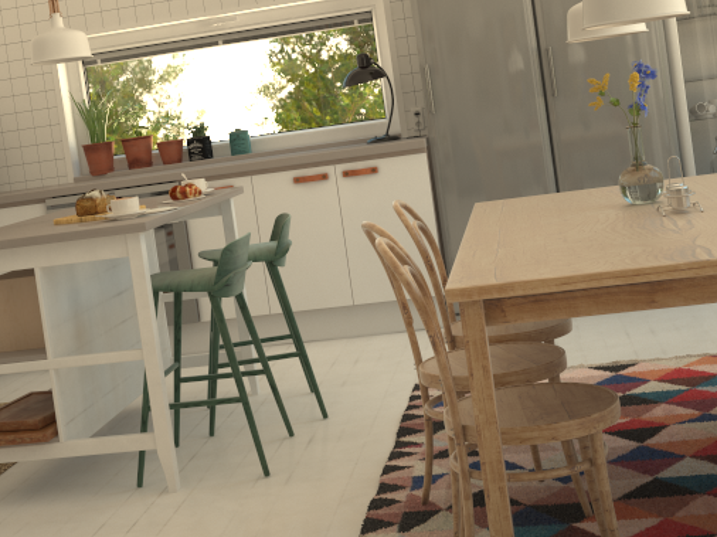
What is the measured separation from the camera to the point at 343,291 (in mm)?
6194

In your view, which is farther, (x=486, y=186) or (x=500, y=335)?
(x=486, y=186)

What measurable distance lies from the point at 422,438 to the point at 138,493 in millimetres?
950

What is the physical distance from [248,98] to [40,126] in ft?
3.84

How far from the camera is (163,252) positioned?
625cm

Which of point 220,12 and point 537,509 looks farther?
point 220,12

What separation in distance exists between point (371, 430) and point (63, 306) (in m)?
1.16

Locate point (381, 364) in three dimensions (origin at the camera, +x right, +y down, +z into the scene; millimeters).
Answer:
(99, 416, 5546)

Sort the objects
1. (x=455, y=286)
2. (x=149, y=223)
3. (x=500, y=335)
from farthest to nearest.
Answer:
1. (x=149, y=223)
2. (x=500, y=335)
3. (x=455, y=286)

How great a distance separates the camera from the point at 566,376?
191 inches

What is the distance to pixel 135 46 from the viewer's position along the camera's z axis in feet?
22.6

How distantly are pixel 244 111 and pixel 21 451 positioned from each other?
3197 mm

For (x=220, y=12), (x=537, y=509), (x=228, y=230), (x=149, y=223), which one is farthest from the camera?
(x=220, y=12)

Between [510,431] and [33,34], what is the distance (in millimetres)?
4888

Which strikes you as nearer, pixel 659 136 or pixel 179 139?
pixel 659 136

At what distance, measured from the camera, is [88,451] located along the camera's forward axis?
13.2 ft

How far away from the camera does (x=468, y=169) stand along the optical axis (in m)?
6.07

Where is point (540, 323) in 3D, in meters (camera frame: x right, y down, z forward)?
(0.53, 0.16, 3.77)

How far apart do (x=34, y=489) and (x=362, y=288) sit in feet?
7.61

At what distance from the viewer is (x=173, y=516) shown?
12.4 feet

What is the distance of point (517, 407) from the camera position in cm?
284

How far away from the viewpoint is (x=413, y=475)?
3.81 m

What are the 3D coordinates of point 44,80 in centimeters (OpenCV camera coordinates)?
(-174, -104, 680)
